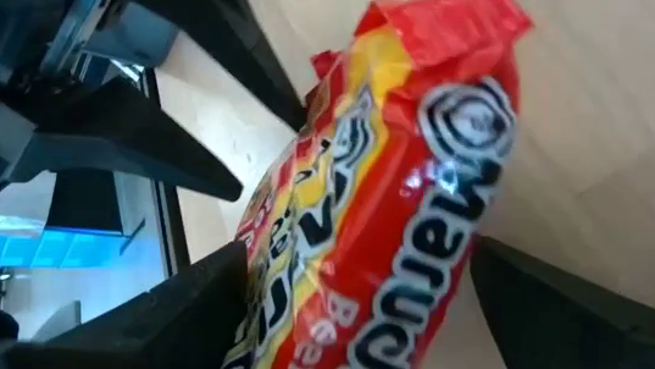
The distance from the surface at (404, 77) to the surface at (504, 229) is 5.7 cm.
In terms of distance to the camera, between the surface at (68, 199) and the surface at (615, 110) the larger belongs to the surface at (68, 199).
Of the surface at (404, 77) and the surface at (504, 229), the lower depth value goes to the surface at (404, 77).
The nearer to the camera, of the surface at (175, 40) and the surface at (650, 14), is the surface at (650, 14).
